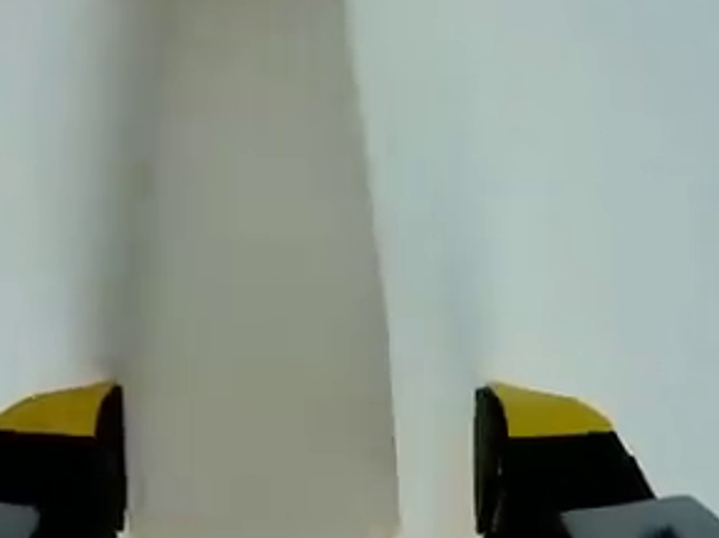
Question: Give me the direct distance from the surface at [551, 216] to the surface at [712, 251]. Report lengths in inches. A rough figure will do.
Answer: It comes to 3in.

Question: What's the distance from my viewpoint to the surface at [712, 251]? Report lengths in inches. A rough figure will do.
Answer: About 6in from the camera.

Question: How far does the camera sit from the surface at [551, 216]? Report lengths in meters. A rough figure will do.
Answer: 0.15m, roughly.

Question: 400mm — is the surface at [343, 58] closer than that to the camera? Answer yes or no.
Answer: yes

